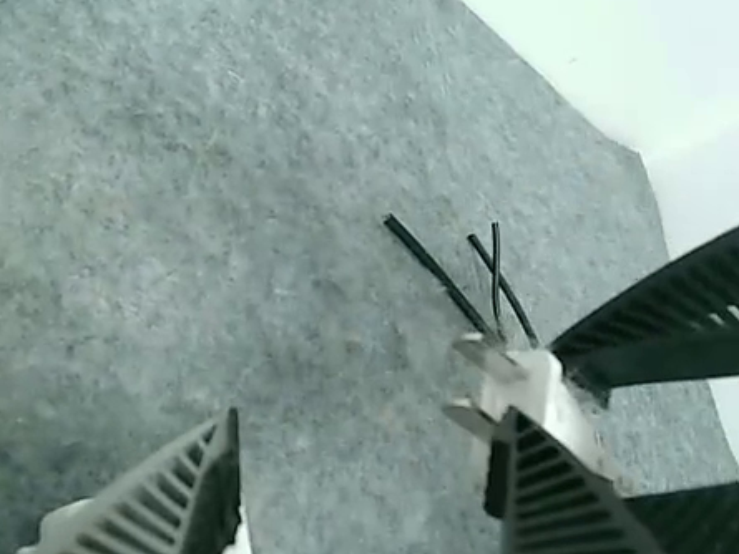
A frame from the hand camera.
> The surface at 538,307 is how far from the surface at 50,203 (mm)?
309mm
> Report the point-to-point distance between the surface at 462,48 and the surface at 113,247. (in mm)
354mm
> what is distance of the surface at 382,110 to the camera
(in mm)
391mm
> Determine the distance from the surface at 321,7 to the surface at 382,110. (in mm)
59mm
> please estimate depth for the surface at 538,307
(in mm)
450mm
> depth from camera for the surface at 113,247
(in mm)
221mm
